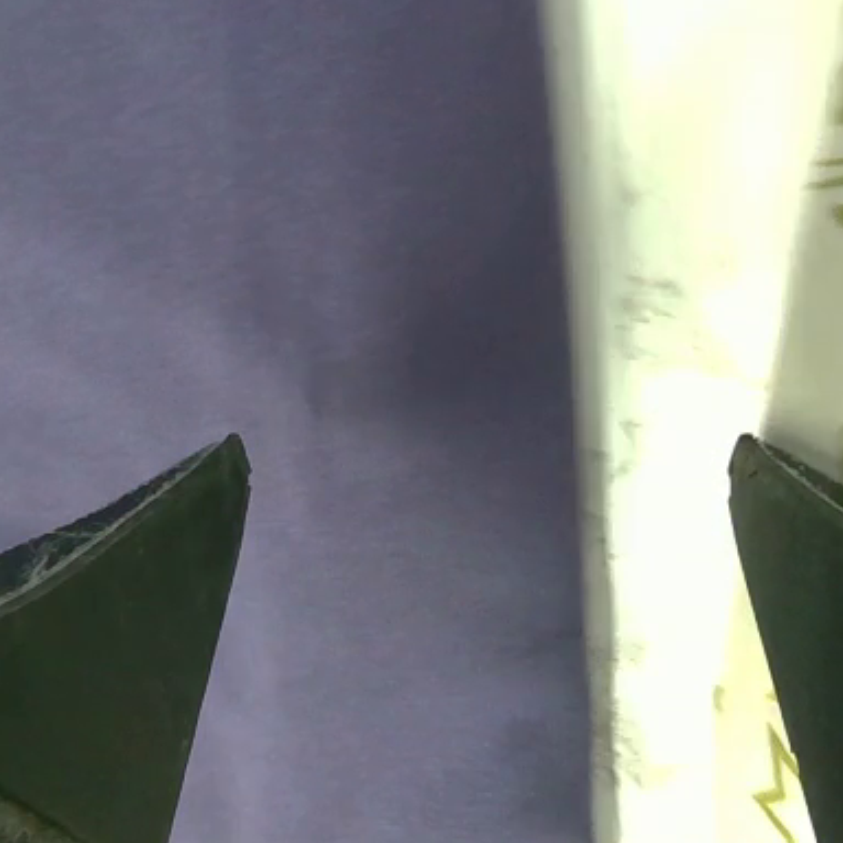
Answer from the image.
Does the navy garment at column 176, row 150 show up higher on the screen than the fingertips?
Yep.
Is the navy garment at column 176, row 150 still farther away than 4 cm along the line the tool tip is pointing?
Yep.
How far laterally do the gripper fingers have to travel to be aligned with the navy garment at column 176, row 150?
2.4 in to the left.
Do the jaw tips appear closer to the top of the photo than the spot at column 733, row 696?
Yep.
